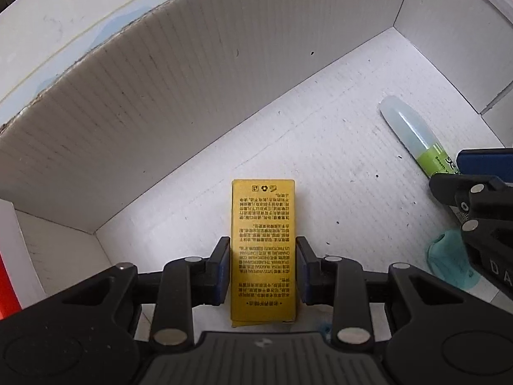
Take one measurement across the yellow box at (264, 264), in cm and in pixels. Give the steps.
True size ~ 6.9 cm
Endpoints: (264, 179), (264, 323)
Apparent size = 323 - 179 = 144 px
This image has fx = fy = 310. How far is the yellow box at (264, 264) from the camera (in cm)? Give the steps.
Distance from the camera = focal length * true size / apparent size = 310 * 6.9 / 144 = 14.9 cm
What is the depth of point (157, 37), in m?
0.104
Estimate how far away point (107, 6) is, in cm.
24.6
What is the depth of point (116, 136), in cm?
12.8
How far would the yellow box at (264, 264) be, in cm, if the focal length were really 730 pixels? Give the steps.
Distance from the camera = focal length * true size / apparent size = 730 * 6.9 / 144 = 35.0 cm
